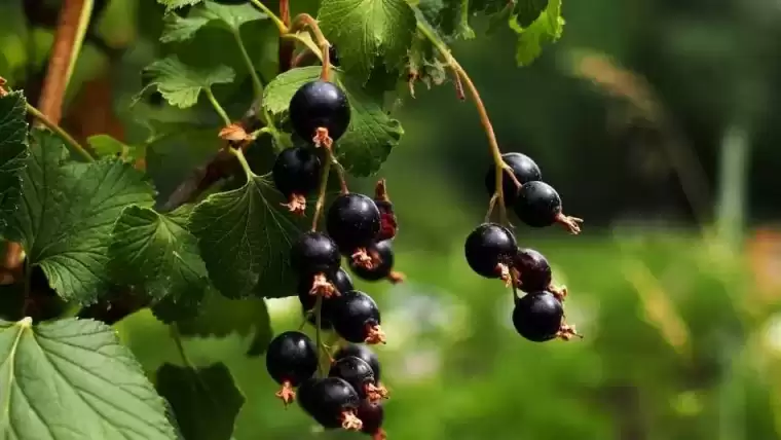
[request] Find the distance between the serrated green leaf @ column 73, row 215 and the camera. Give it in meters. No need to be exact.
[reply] The depth is 0.27 m.
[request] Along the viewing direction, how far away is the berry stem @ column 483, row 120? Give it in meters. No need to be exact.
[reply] It's roughly 0.27 m from the lens.
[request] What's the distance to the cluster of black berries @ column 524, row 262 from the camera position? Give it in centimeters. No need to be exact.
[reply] Close to 27 cm.
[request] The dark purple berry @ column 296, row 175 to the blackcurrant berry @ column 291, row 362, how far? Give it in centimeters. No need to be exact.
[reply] Best guess: 3 cm.
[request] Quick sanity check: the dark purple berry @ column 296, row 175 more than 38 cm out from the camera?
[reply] No
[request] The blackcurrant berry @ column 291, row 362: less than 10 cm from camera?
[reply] No
